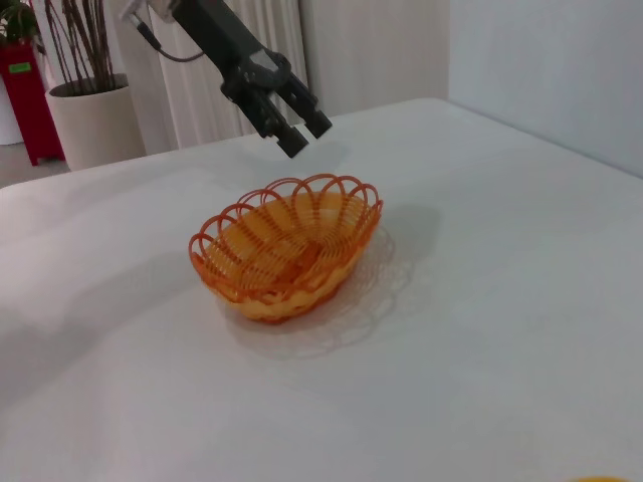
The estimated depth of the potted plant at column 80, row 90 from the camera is 216.3 cm.
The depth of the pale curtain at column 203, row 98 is 181.3 cm.
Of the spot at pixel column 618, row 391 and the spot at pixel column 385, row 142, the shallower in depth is the spot at pixel column 618, row 391.
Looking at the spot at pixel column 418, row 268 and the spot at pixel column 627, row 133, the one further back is the spot at pixel column 627, row 133.
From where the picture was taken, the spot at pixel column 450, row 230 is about 52.6 cm away.
